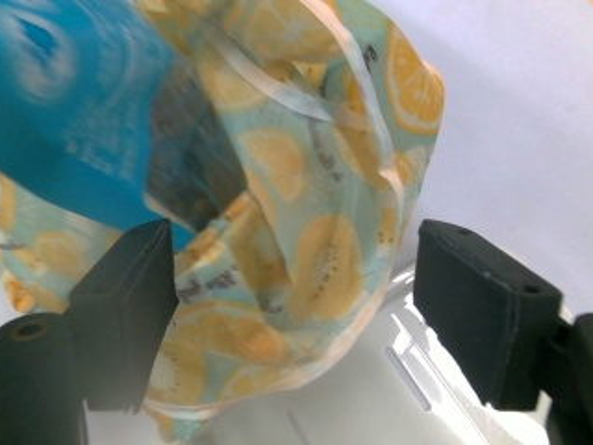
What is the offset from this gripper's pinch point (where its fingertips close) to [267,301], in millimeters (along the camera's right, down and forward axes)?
(-10, 24, 40)

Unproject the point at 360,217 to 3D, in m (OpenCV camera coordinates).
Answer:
(0.023, -0.002, 0.150)

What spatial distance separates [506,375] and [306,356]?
89 millimetres

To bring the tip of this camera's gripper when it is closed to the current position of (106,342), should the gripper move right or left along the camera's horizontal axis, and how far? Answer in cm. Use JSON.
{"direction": "left", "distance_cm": 3.2}

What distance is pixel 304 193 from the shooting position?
0.482 feet

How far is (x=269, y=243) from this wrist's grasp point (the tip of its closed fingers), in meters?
0.035

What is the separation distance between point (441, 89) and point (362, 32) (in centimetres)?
3.9

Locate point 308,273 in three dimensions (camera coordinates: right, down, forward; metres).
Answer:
(0.004, 0.019, 0.153)

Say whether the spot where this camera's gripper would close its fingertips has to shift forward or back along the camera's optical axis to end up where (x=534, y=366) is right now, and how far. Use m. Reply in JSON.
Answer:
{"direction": "back", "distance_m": 0.038}

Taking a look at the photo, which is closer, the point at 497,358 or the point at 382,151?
the point at 497,358

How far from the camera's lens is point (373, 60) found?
0.443 feet

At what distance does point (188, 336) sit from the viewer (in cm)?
15.3

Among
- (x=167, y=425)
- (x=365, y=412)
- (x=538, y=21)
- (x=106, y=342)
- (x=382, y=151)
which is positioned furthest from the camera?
(x=538, y=21)

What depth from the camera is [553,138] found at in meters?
0.245

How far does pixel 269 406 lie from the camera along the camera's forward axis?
0.725 feet

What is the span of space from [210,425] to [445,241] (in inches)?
7.42

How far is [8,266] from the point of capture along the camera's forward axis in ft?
0.616

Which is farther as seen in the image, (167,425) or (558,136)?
(558,136)

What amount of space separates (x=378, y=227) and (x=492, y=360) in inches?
2.99

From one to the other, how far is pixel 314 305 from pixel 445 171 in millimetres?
139

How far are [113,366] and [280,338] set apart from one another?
0.299 ft

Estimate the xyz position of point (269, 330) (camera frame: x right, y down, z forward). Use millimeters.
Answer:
(-10, 41, 152)

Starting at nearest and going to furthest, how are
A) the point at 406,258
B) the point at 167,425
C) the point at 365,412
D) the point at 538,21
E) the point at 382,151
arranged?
the point at 382,151 → the point at 167,425 → the point at 365,412 → the point at 406,258 → the point at 538,21

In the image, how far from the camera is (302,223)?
5.84 inches

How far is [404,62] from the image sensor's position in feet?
0.454

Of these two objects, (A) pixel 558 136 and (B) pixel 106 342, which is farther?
(A) pixel 558 136

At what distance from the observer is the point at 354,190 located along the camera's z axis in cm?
14.8
